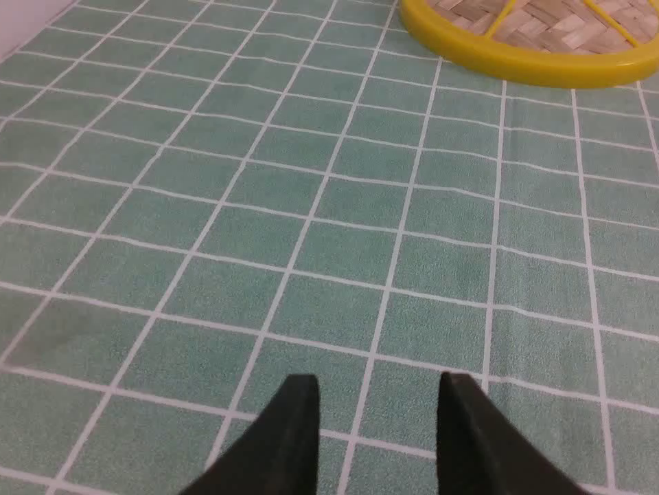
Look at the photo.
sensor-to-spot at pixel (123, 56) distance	42.9cm
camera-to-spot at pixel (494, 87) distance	42.4cm
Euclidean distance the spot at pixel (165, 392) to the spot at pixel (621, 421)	17.4cm
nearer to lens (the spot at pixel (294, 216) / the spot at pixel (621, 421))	The spot at pixel (621, 421)
